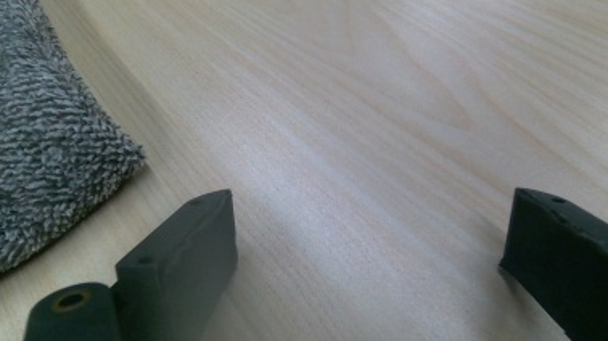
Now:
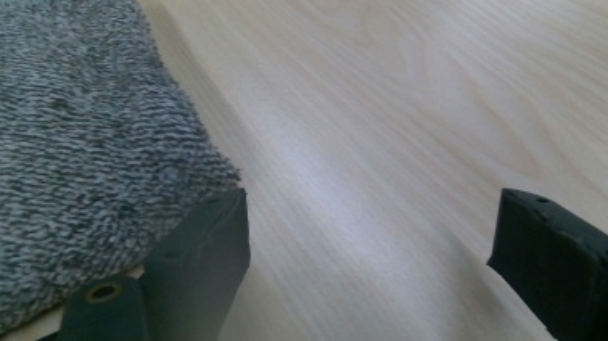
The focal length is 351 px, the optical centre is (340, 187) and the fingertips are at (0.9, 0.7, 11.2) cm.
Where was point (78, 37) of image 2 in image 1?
out of view
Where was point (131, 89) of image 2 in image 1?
[8, 67]
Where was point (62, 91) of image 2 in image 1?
out of view
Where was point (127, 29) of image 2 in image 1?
[7, 5]
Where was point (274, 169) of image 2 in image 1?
[188, 146]
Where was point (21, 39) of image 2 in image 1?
out of view
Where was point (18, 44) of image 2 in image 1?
out of view
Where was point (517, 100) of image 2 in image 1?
[445, 53]
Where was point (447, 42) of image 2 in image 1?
[375, 3]
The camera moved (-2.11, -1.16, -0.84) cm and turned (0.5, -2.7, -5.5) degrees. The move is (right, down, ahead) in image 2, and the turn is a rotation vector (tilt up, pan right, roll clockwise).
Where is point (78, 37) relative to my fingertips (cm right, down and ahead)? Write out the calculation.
In image 1: out of view, so can't triangulate
Estimated depth ≈ 14.5 cm
Right of the camera ≈ -11.0 cm
Down from the camera ≈ -6.3 cm
Offset = (right, down, depth) - fingertips = (-11.0, -6.3, 14.5) - (0.9, 0.7, 11.2) = (-11.9, -7.0, 3.3) cm
Would the fingertips close on that exact spot? no
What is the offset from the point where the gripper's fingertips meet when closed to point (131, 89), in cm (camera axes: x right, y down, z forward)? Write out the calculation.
In image 1: (8, 67)
Lens distortion: small
Without the rotation = (8, 67) rotated by (-0.5, 2.7, 5.5) degrees = (51, 46)
Disparity in x = 51 - 131 = -80 px
Pixels from centre = 51 - 340 = -289 px
Depth = (focal length × move right - pixels from centre × move ahead) / disparity = (351 × (-2.11) - (-289) × (-0.84)) / (-80) = (-740.61 - 242.76) / (-80) = -983.37 / (-80) = 12.3 cm
Right of the camera = (x - centre x) × depth / focal length = (131 - 340) × 12.3 / 351 = -7.3 cm
Down from the camera = (y - centre y) × depth / focal length = (89 - 187) × 12.3 / 351 = -3.4 cm
Offset = (right, down, depth) - fingertips = (-7.3, -3.4, 12.3) - (0.9, 0.7, 11.2) = (-8.2, -4.1, 1.1) cm
Would the fingertips close on that exact spot? no
